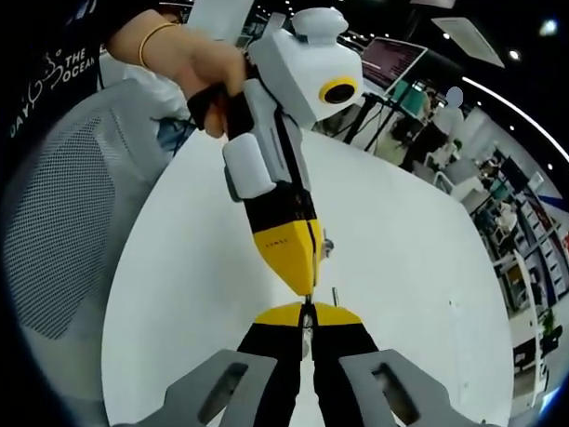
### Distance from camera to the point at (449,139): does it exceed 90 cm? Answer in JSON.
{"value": true}

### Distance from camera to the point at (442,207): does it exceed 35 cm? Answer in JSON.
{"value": true}

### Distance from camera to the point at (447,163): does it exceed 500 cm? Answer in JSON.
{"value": false}

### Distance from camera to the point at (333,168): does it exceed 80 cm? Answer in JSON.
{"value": false}

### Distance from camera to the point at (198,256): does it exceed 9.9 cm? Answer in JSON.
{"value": true}

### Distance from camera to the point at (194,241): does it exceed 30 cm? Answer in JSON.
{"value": false}

